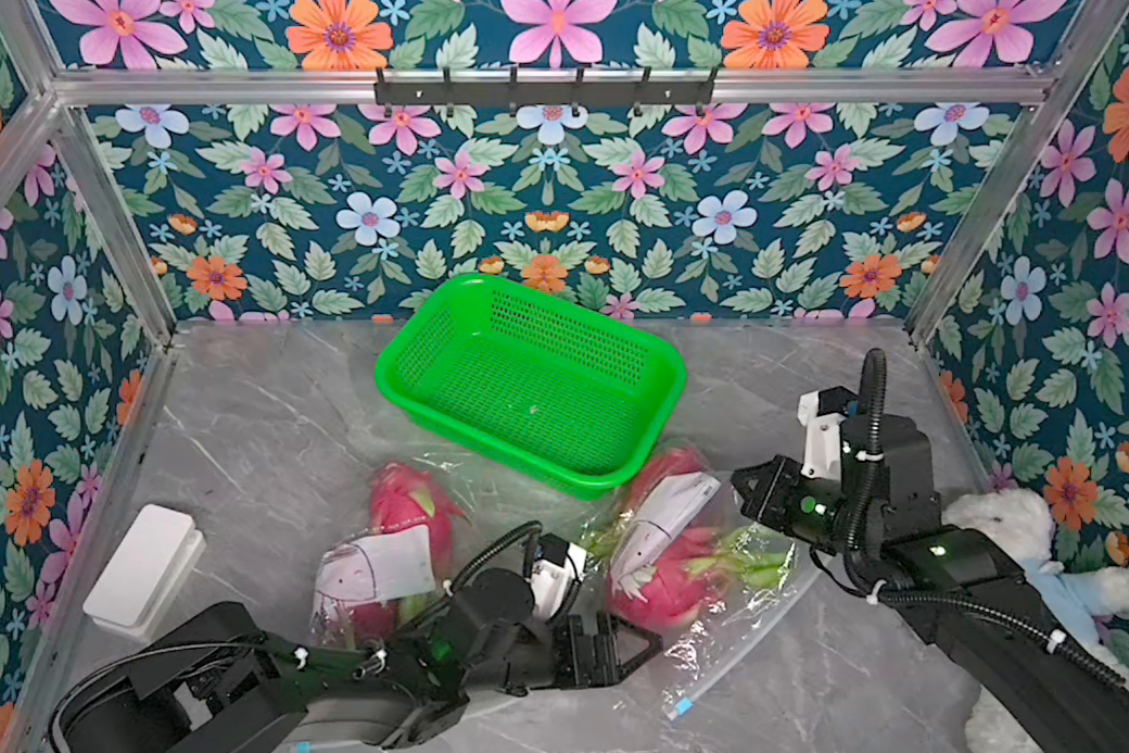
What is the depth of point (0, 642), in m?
0.89
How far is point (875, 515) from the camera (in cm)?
61.5
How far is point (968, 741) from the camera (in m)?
0.81
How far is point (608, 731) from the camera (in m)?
0.85
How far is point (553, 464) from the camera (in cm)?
95.3
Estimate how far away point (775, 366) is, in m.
1.18
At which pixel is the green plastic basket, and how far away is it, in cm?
(545, 376), 115.5 cm
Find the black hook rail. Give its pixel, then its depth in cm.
(447, 92), 93.5 cm
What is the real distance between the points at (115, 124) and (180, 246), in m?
0.20
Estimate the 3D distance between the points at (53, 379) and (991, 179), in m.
1.24
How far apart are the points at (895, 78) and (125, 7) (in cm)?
89.8
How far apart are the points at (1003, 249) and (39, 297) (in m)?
1.25
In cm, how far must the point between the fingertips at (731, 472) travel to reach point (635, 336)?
31.6
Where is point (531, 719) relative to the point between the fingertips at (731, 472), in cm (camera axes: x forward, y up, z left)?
3.4, -27.0, 20.6
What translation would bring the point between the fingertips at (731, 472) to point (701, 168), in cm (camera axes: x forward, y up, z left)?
23.4, 38.2, -2.8
